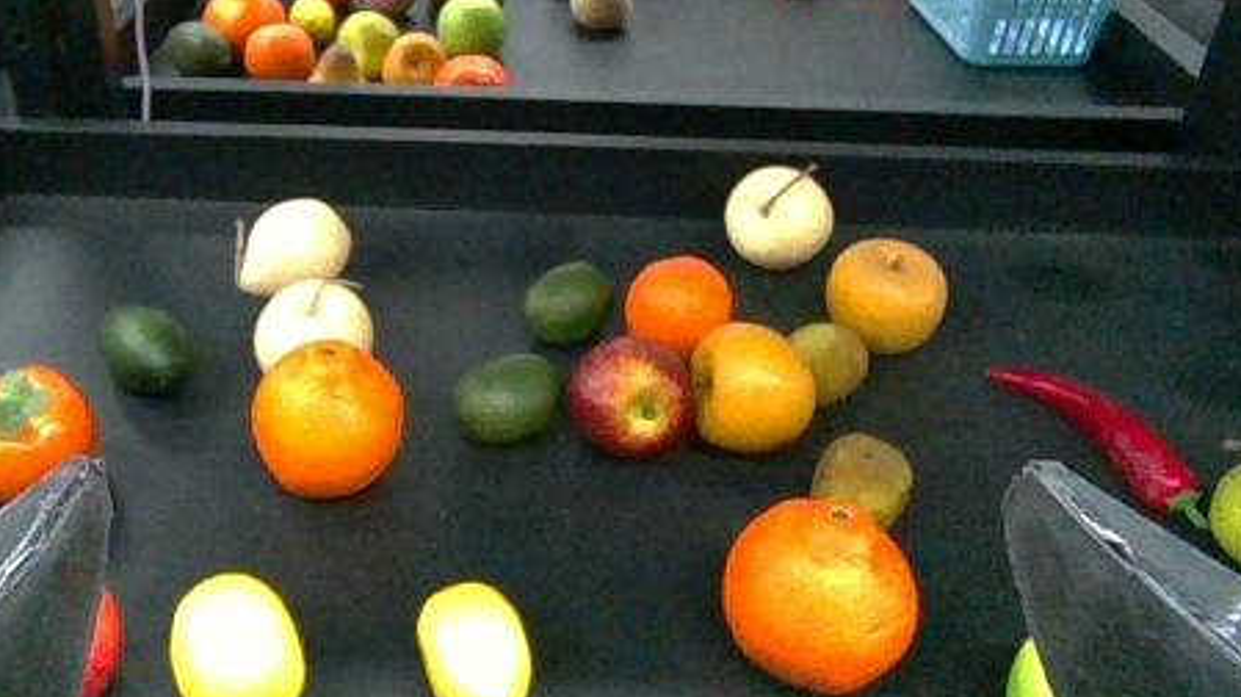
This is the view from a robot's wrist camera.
What's the large tangerine's width? Answer: 9.8cm
Figure out whether the large tangerine or the orange-red persimmon is nearer the camera. Answer: the large tangerine
which one is more distant the big orange or the slimmer yellow fruit Answer: the big orange
